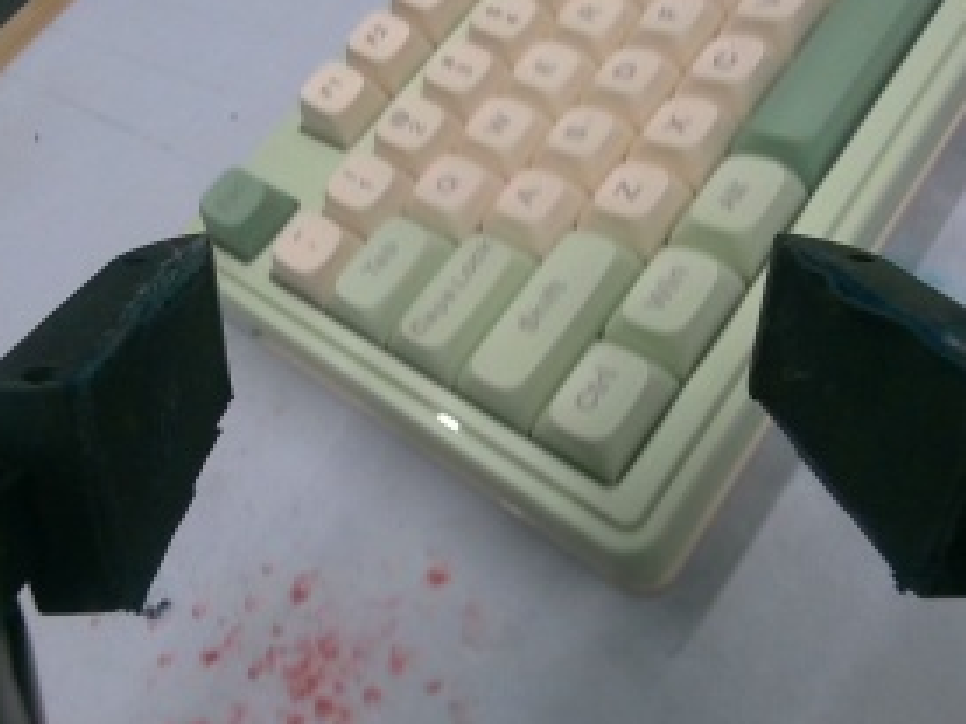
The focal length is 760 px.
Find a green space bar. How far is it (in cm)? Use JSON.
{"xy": [820, 99], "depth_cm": 14.9}
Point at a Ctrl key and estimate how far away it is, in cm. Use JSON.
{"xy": [614, 396], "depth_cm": 13.1}
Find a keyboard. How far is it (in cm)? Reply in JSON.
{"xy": [628, 92], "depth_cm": 16.4}
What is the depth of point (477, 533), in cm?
15.9
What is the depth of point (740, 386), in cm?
13.4
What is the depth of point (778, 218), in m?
0.142
